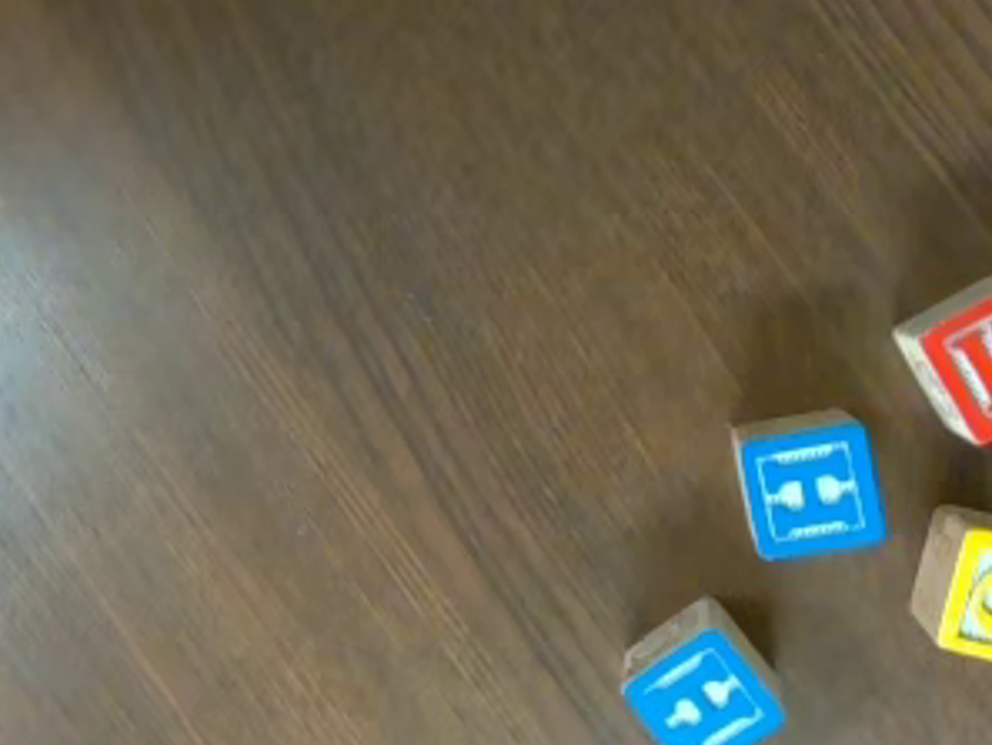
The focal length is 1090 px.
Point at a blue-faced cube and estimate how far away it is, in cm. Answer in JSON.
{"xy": [806, 466], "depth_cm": 26.2}
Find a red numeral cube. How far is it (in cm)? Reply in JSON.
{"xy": [990, 352], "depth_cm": 25.1}
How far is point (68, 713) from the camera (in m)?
0.35
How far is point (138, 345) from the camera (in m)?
0.33
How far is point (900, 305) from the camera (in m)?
0.28
